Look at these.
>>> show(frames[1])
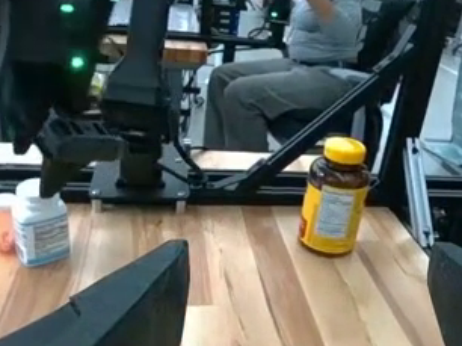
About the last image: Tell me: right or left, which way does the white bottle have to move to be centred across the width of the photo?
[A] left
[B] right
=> [B]
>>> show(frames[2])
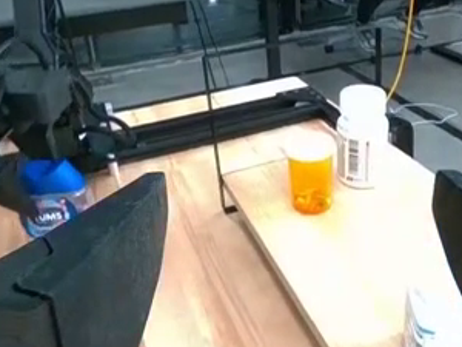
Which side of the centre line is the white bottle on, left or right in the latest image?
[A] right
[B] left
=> [A]
